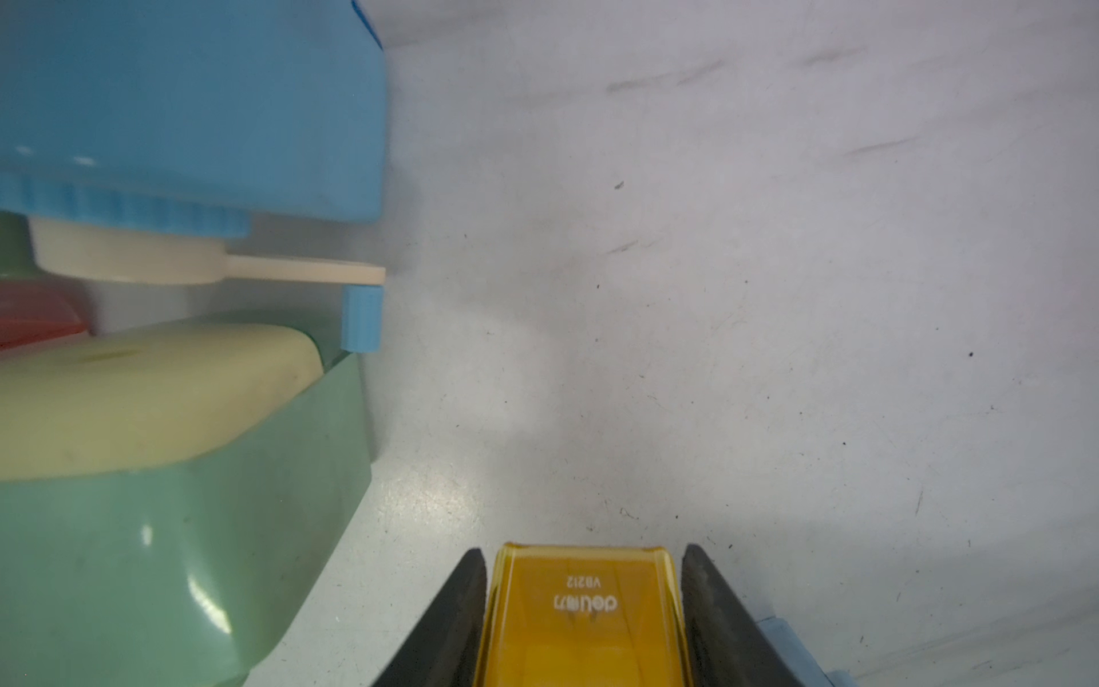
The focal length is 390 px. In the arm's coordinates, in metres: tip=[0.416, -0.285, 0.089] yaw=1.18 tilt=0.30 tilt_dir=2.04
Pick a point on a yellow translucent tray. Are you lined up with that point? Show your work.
Yellow translucent tray: at (583, 618)
Spot straight below the gripper: (569, 564)
Gap right in the picture ≈ -0.001 m
Gap up in the picture ≈ 0.008 m, ignoring height (the point only appears below the landing spot because of the viewpoint)
Picture right, in the arm's axes = (cos(yaw), sin(yaw)) = (cos(1.18), sin(1.18)) = (0.381, 0.925)
Picture up, in the arm's axes = (-sin(yaw), cos(yaw)) = (-0.925, 0.381)
Move = gap right × picture right + gap up × picture up = -0.001 × (0.381, 0.925) + 0.008 × (-0.925, 0.381) = (-0.008, 0.002) m
Goal = tip + move = (0.416, -0.285) + (-0.008, 0.002) = (0.408, -0.283) m
Distance to move = √((-0.008)² + 0.002²) = 0.008 m
Lined up (within 0.02 m)? 0.008 < 0.02, so yes
